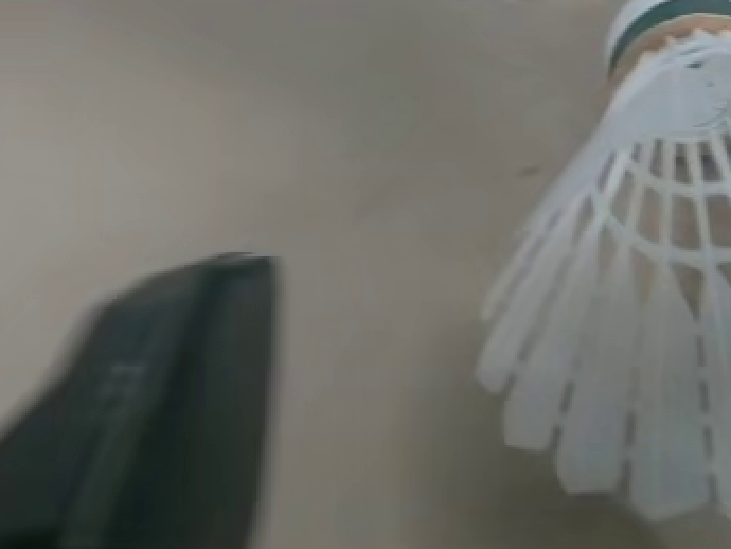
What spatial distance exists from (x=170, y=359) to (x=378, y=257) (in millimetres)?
56

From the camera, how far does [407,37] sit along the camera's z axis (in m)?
0.147

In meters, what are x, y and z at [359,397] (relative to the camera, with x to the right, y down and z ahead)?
(-0.001, 0.015, 0.107)

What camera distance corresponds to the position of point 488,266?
121mm

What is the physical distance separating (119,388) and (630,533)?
0.063 meters

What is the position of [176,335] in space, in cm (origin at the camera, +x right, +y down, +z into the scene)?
(-1.6, 0.5, 7.2)

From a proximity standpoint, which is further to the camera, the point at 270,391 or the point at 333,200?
the point at 333,200

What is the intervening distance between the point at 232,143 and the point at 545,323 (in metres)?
0.060

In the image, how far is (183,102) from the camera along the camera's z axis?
0.478ft

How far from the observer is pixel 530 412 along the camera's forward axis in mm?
108

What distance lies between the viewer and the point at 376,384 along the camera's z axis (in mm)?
109

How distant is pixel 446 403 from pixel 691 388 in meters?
0.032

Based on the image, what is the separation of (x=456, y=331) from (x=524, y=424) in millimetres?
16

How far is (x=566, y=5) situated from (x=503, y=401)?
78mm

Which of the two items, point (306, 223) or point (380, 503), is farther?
point (306, 223)

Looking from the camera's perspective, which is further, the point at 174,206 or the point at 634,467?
the point at 174,206

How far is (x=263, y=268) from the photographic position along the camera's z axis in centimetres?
9.1

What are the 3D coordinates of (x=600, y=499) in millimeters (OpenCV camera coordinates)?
(29, 27, 101)

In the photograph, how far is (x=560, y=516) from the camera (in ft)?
0.327

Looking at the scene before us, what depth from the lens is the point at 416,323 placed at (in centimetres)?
11.5

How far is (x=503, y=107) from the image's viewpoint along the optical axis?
136 millimetres
